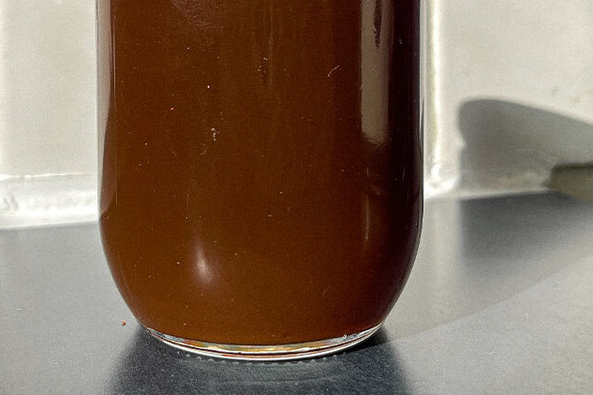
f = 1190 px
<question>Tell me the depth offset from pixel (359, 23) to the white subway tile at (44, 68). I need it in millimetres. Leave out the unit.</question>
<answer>142</answer>
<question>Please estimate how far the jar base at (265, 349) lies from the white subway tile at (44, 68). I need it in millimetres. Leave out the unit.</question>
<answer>177</answer>
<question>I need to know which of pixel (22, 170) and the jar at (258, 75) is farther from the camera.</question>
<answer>pixel (22, 170)</answer>
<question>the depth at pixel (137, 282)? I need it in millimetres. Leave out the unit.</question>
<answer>286</answer>
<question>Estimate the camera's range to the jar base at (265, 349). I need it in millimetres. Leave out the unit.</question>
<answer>276</answer>
